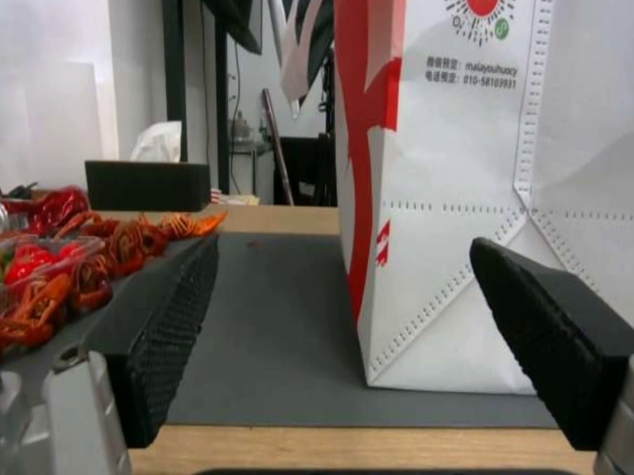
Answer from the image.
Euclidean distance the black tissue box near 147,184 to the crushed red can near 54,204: 21.2 cm
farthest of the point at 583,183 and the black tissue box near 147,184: the black tissue box near 147,184
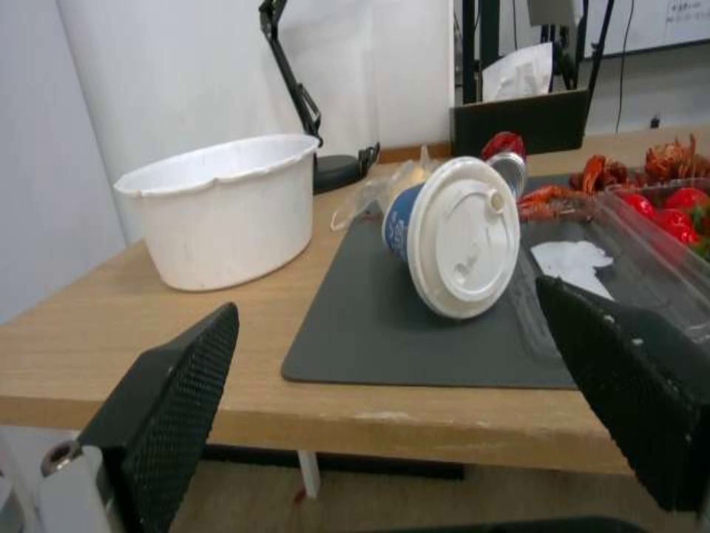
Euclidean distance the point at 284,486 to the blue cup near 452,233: 110.1 cm
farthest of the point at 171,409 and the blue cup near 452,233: the blue cup near 452,233
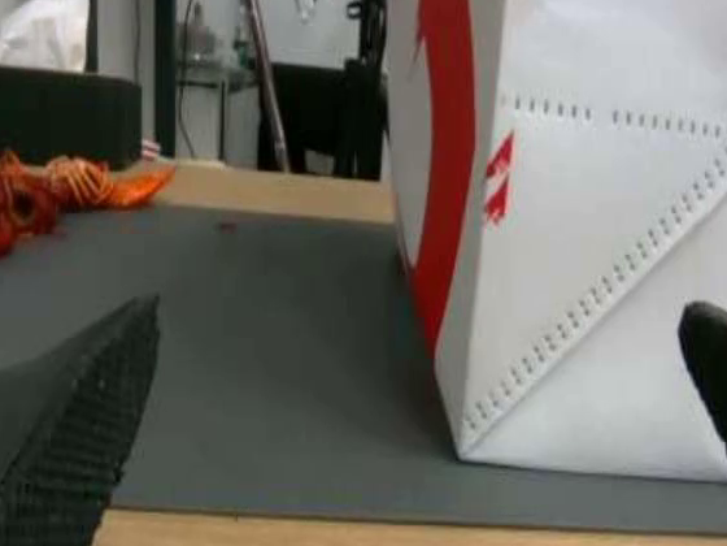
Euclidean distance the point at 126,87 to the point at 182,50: 116.3 cm
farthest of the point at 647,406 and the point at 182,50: the point at 182,50
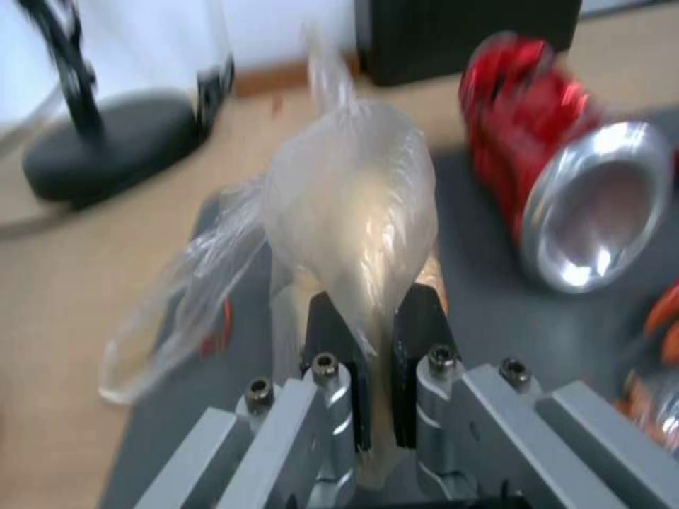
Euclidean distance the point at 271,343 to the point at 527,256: 11.5 cm
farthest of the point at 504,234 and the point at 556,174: the point at 504,234
